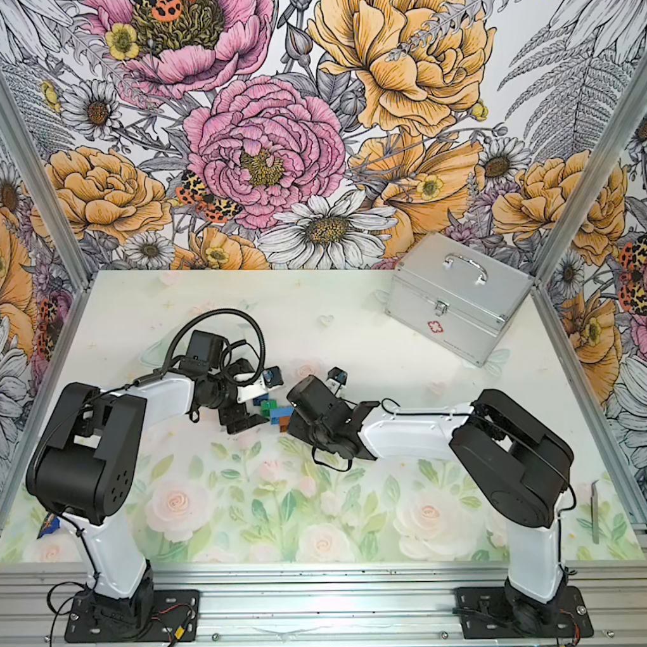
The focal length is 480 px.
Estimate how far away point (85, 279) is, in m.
1.251
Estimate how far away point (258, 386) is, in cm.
85.4
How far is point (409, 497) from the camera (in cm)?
88.3
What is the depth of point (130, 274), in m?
1.261
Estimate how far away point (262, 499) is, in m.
0.876
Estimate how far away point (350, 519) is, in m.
0.853
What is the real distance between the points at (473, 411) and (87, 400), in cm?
43.6
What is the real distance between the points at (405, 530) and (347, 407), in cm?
26.5
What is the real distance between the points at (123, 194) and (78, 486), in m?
0.768
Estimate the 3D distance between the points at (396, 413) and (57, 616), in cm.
59.5
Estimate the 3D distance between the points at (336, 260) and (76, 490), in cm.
89.2
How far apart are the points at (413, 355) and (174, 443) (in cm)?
55.2
